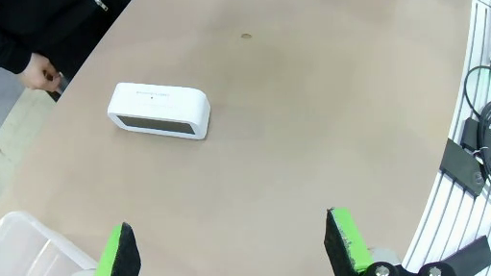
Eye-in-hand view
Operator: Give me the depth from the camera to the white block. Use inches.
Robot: 17.7 in.
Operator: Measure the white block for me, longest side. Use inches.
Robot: 5.5 in.
